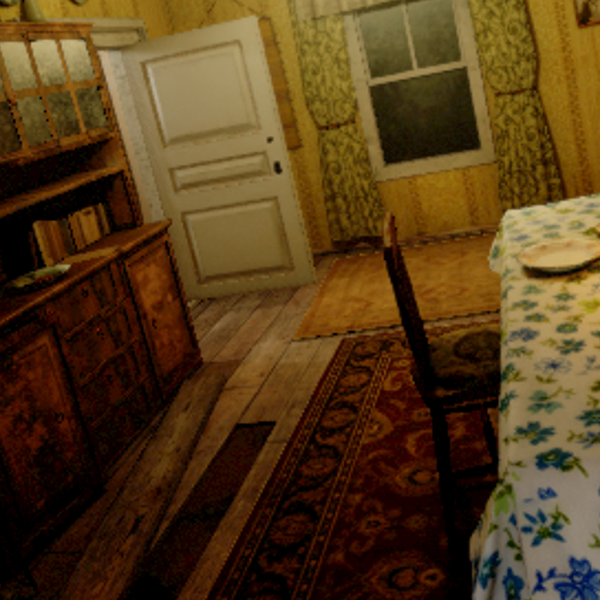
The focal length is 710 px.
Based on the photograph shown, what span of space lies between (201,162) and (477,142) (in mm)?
2293

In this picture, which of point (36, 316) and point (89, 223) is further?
point (89, 223)

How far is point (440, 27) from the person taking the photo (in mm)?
5469

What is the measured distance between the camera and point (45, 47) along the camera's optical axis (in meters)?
3.71

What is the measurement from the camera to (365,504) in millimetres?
2928

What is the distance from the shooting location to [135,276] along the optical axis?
409cm

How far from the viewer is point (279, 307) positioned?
5387 millimetres

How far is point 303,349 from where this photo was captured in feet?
14.9

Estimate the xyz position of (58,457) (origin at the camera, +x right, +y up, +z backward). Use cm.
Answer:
(-102, -64, -333)

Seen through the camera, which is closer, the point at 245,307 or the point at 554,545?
the point at 554,545

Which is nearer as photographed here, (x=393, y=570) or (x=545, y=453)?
(x=545, y=453)

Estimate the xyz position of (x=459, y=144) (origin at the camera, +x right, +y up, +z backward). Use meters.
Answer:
(1.38, 1.34, -5.80)

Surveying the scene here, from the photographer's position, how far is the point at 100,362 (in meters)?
3.73

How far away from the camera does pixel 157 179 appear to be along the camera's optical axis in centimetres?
565

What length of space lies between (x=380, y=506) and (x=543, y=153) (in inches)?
142

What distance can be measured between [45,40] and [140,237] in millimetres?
1173

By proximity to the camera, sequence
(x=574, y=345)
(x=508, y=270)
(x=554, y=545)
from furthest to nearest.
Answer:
(x=508, y=270) → (x=574, y=345) → (x=554, y=545)

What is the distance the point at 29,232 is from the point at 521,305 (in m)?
2.70

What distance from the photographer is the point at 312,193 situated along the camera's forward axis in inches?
246

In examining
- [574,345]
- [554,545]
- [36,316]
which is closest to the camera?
[554,545]

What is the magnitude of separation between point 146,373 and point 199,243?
1844 mm

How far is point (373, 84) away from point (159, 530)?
3973 millimetres

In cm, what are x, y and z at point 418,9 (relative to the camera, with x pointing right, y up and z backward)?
(98, 240, -547)
